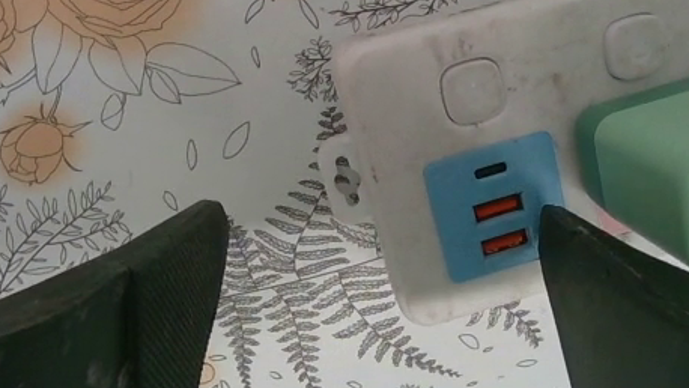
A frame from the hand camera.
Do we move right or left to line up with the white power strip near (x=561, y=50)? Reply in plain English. Hmm, right.
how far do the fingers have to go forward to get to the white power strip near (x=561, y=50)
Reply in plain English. Looks like 1.1 in.
